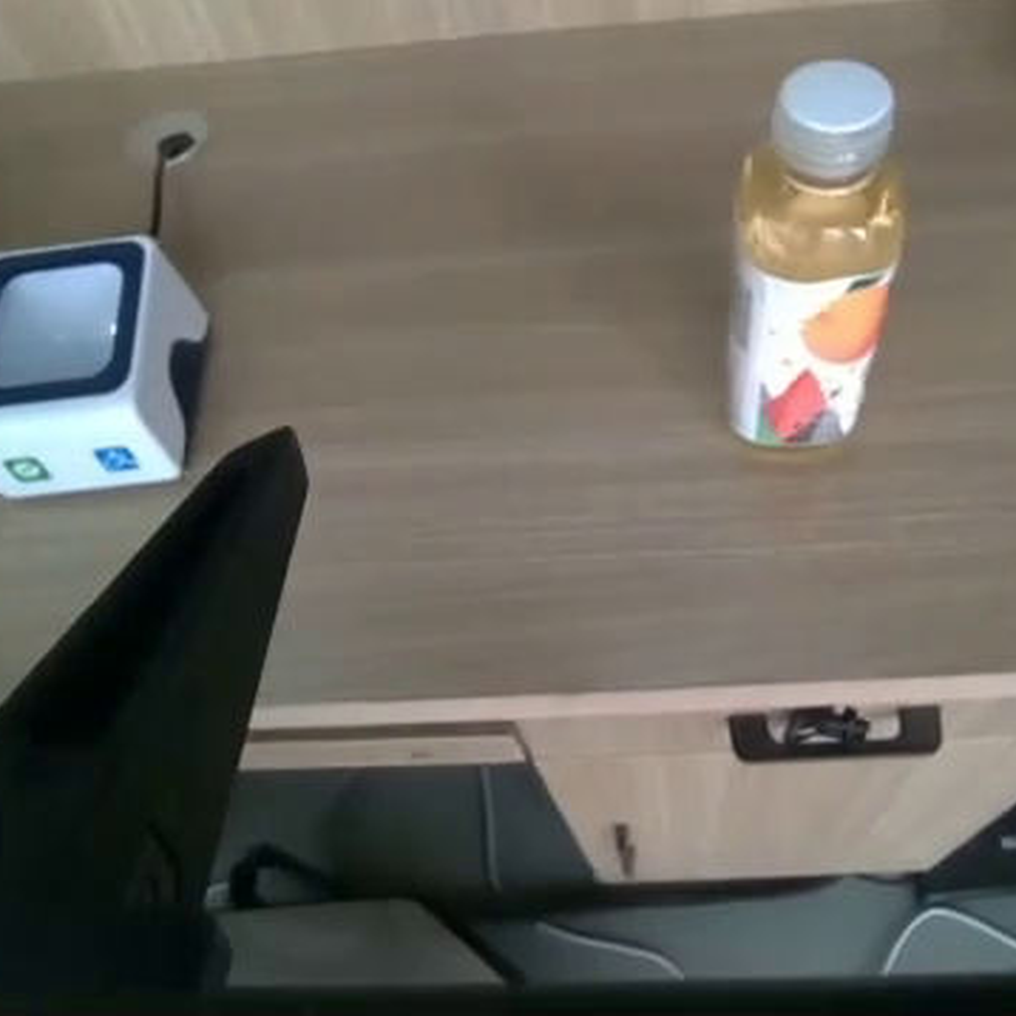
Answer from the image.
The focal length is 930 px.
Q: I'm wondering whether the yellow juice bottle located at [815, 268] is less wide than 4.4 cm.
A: no
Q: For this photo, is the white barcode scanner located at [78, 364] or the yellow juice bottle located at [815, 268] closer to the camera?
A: yellow juice bottle
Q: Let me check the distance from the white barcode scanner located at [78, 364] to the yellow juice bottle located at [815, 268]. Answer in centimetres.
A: 34.4
